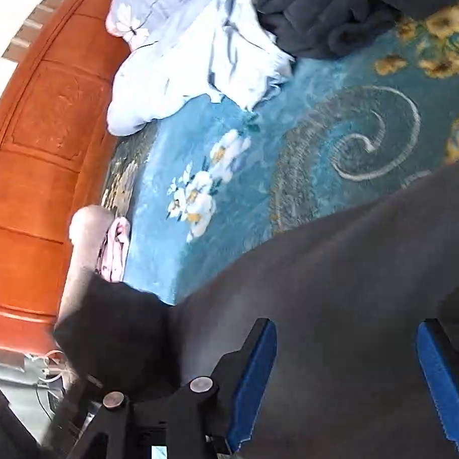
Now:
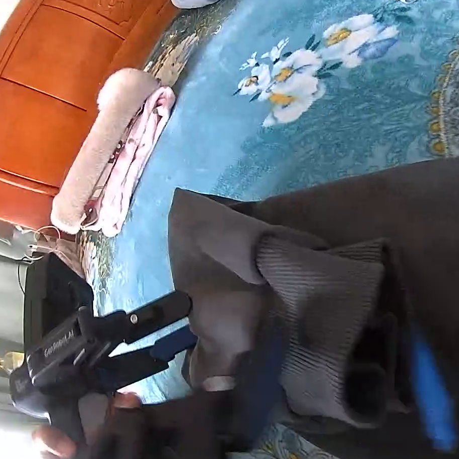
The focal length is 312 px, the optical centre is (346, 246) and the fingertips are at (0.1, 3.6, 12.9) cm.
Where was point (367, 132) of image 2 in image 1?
[240, 232]
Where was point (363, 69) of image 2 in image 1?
[234, 181]
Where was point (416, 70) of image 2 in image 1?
[262, 173]
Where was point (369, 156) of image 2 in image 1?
[243, 250]
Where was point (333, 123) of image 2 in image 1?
[222, 231]
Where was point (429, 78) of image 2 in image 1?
[269, 178]
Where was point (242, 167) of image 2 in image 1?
[180, 276]
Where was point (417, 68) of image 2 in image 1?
[262, 172]
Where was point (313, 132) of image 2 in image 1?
[213, 241]
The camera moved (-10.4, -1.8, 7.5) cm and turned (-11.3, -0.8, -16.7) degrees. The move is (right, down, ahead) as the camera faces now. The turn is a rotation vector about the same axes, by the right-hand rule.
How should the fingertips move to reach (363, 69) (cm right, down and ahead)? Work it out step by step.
Same point in image 1: (234, 181)
Lens distortion: too large to triangulate
Depth by eye ≈ 24.2 cm
Right of the camera ≈ 1.5 cm
Down from the camera ≈ -15.6 cm
From the fingertips = (right, down, depth) - fingertips = (1.5, -15.6, 24.2) - (0.1, 3.6, 12.9) = (1.4, -19.2, 11.3) cm
Between the fingers? no
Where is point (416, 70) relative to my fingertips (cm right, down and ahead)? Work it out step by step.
Same point in image 1: (262, 173)
Lens distortion: too large to triangulate
Depth by eye ≈ 21.3 cm
Right of the camera ≈ 5.5 cm
Down from the camera ≈ -13.9 cm
From the fingertips = (right, down, depth) - fingertips = (5.5, -13.9, 21.3) - (0.1, 3.6, 12.9) = (5.4, -17.5, 8.4) cm
Between the fingers? no
